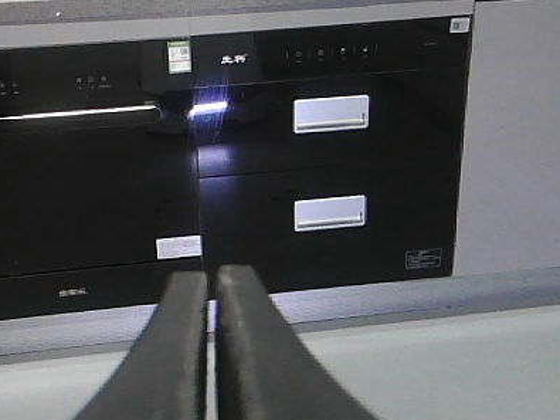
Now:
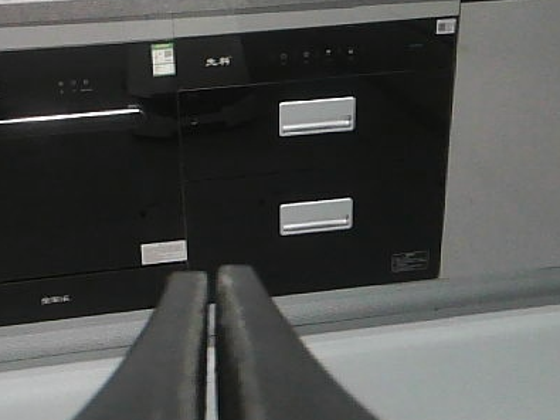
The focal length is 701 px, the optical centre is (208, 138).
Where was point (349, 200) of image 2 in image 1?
[362, 198]
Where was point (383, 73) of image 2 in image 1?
[397, 71]
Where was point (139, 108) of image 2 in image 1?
[155, 105]
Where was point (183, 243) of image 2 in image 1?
[198, 238]
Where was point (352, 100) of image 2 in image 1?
[366, 98]
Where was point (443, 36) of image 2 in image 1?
[457, 34]
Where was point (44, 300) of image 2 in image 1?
[62, 292]
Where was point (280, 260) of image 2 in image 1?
[294, 256]
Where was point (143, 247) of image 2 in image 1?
[159, 242]
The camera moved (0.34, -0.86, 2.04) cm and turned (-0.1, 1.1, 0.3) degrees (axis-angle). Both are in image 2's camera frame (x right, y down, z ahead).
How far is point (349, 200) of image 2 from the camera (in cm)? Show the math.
Match in image 1: (362, 198)
Lens distortion: small
Without the rotation = (362, 198) rotated by (0.1, -1.1, -0.3) degrees = (348, 196)
Disparity in y = 196 - 200 = -4 px, too small to triangulate
Depth ≈ 155.7 cm
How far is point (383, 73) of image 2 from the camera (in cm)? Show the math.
Match in image 1: (397, 71)
Lens distortion: small
Without the rotation = (397, 71) rotated by (0.1, -1.1, -0.3) degrees = (382, 69)
Disparity in y = 69 - 73 = -4 px, too small to triangulate
Depth ≈ 145.9 cm
